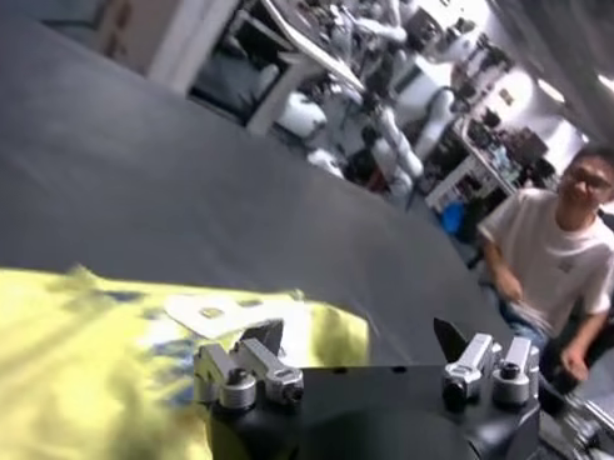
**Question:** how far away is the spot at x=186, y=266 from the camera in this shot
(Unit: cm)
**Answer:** 37.1 cm

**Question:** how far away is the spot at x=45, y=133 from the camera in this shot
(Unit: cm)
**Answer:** 38.2 cm

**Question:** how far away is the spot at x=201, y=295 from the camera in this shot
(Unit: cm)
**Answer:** 35.7 cm

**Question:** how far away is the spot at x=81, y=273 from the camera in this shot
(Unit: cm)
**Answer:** 30.7 cm

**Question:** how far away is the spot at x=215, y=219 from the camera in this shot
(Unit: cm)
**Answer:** 44.1 cm

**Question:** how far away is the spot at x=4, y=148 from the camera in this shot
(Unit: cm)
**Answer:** 34.6 cm

